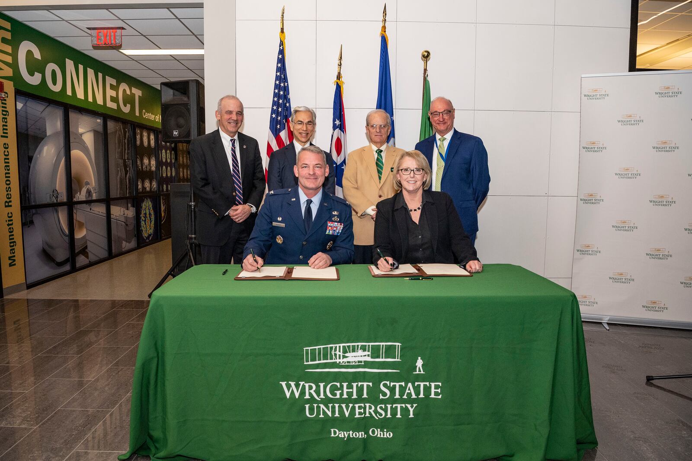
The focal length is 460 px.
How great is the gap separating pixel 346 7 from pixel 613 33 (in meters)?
2.41

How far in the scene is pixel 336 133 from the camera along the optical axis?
3.87 metres

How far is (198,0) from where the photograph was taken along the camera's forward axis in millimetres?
4082

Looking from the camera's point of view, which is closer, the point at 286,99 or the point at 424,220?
the point at 424,220

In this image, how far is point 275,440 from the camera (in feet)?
5.86

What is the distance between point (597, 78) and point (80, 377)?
441 cm

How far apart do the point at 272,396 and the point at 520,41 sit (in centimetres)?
376

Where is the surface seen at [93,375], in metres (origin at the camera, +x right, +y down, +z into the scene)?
(-1.56, 0.90, 2.84)

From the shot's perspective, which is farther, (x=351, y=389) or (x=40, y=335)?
(x=40, y=335)

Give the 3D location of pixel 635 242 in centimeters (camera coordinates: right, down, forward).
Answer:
(242, 10, 383)

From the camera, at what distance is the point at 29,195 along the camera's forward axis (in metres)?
5.13

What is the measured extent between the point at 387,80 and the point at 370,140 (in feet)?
2.82

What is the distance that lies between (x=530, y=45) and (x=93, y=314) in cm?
461

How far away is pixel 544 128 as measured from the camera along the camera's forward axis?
418 centimetres

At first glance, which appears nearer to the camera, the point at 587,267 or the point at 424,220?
the point at 424,220

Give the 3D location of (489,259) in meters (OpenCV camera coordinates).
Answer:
(1.34, 0.27, 4.27)

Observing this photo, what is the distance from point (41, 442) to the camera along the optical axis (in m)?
2.06

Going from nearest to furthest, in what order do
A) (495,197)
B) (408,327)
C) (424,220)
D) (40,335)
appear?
(408,327)
(424,220)
(40,335)
(495,197)

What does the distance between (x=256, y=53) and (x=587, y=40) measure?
9.69 feet

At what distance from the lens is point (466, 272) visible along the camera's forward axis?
2.09 meters

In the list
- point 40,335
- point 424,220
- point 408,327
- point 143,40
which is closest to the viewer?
point 408,327

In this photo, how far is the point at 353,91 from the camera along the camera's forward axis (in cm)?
409

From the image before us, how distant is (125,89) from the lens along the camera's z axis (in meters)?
7.61
